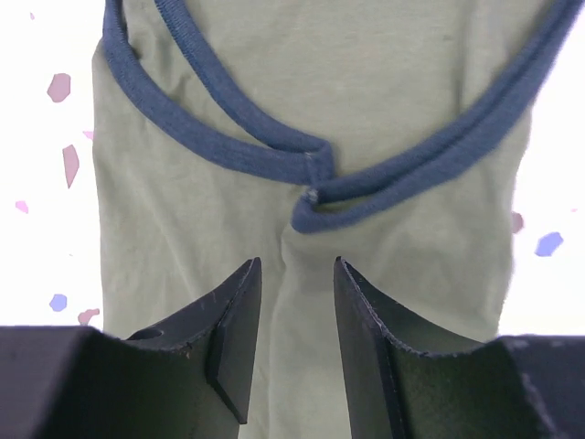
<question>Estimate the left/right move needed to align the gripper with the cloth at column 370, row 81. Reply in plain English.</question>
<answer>Lining my fingers up with the cloth at column 370, row 81 takes a sideways move of 0.037 metres right.</answer>
